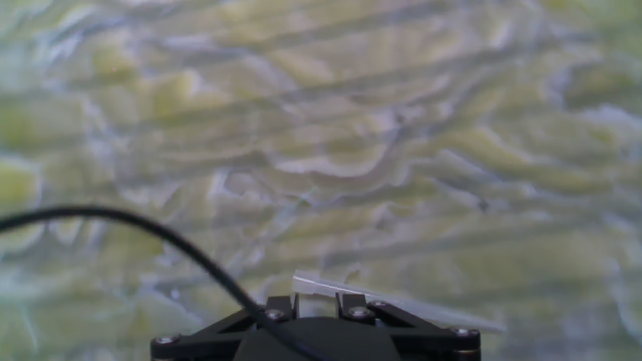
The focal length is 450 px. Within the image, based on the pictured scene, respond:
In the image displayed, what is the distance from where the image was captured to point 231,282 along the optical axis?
1.083 feet

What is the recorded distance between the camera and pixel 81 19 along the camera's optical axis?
0.335 metres

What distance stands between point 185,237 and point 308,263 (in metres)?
0.093

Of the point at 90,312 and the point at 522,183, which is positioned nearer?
the point at 522,183

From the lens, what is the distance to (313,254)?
12.79 inches

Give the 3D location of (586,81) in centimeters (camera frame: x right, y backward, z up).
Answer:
(17.5, -30.4, 6.3)

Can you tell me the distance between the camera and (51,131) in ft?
1.114

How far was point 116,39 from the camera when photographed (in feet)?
1.093

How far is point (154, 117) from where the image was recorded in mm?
332

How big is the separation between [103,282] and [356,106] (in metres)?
0.227

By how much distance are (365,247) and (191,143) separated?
147mm

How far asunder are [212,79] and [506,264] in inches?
9.61

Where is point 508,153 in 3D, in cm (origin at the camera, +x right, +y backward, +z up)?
(12.6, -31.0, 1.5)

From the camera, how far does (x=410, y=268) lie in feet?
1.046

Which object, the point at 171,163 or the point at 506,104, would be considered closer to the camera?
the point at 506,104

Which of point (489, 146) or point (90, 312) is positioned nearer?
point (489, 146)

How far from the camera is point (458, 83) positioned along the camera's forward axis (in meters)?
0.312

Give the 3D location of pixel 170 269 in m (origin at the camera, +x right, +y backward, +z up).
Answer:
(-0.113, -0.334, -0.068)

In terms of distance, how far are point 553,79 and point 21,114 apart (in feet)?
1.257

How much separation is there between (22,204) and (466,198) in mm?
327

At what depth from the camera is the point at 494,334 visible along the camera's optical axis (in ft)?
1.032
